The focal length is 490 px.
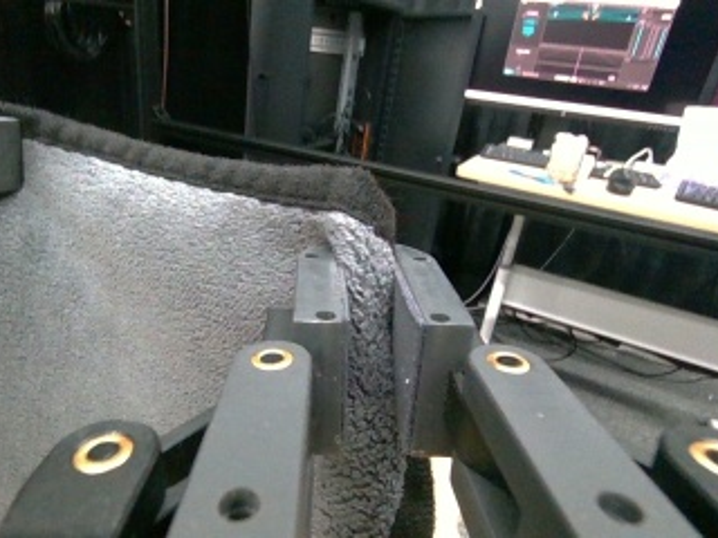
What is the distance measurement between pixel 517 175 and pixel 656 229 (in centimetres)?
33.2

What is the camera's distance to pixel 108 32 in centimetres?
124.4

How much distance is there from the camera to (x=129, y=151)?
14.2 cm

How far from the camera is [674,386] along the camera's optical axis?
5.755ft

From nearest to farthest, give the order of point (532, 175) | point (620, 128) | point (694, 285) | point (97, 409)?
point (97, 409) → point (532, 175) → point (620, 128) → point (694, 285)

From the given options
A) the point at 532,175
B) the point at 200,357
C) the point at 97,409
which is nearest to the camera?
the point at 200,357

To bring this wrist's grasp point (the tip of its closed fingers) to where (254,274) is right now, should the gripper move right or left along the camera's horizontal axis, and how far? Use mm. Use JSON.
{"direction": "left", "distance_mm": 24}

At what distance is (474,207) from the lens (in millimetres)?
1969

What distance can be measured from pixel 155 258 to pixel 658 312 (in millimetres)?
1626

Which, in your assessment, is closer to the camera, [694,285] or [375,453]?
[375,453]

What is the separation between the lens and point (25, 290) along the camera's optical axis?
154mm

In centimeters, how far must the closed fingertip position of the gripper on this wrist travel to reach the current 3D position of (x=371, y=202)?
2.2

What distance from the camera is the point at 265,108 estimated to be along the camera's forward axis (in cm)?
155.0

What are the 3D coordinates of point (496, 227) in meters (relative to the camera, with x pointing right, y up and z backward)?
(0.527, 0.160, -1.925)

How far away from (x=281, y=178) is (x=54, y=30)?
4.471ft

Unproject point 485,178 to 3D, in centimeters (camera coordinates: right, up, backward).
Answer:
(28.9, 20.9, -114.6)

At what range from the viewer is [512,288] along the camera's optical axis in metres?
1.631

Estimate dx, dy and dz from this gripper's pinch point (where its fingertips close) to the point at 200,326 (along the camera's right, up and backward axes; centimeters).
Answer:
(-3.8, -0.7, -0.3)

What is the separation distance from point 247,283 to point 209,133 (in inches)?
50.08

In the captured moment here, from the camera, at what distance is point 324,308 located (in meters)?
0.080

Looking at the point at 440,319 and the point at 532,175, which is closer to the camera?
the point at 440,319

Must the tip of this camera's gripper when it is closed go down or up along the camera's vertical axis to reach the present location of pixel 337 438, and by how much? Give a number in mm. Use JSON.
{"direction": "down", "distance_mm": 21}

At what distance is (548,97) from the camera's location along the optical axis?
1.407 metres

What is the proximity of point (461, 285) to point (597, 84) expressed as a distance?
0.925 metres

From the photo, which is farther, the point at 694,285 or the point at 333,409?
the point at 694,285

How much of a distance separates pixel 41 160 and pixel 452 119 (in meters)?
1.385

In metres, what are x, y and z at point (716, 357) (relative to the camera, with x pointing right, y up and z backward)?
(1.004, -0.250, -1.444)
